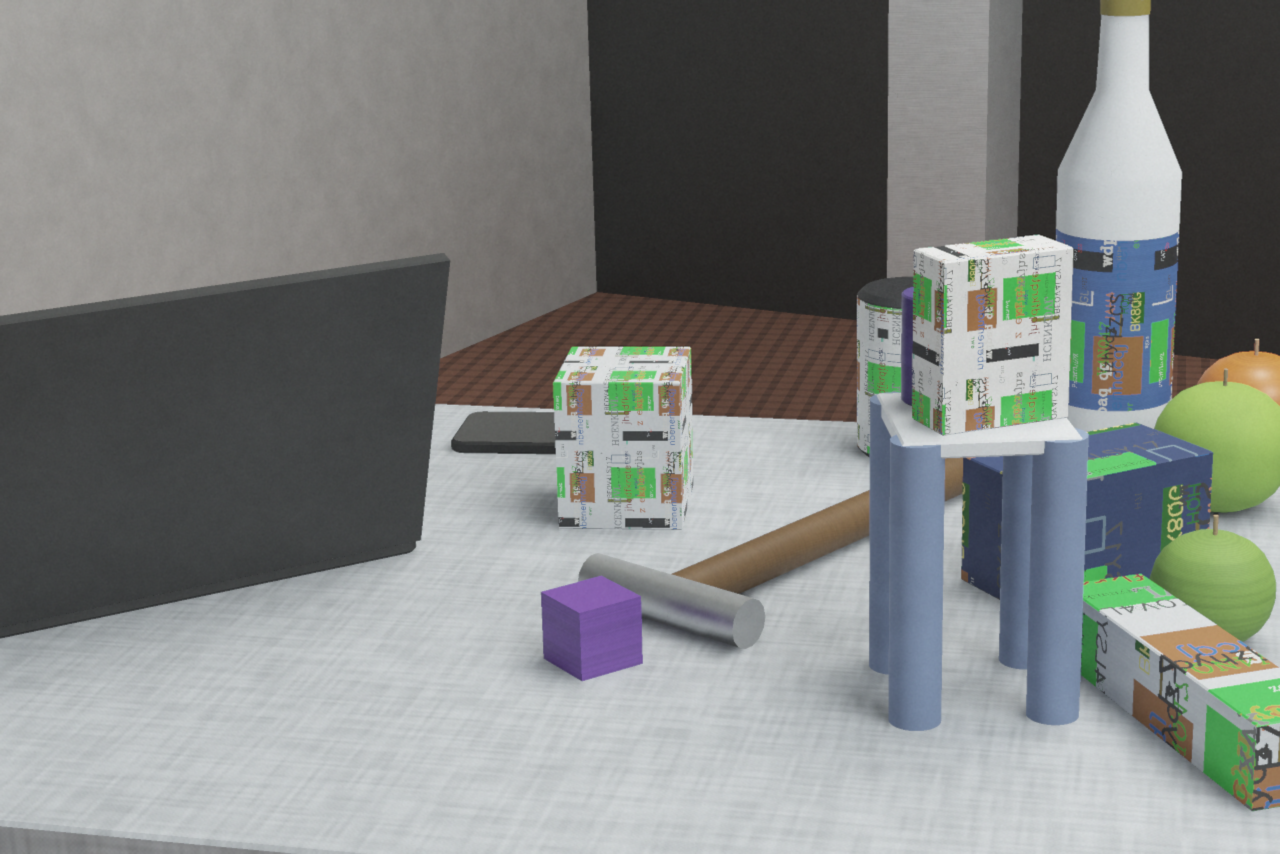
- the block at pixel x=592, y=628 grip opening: 5.1 cm
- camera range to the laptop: 118.6 cm
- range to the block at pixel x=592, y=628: 111.2 cm
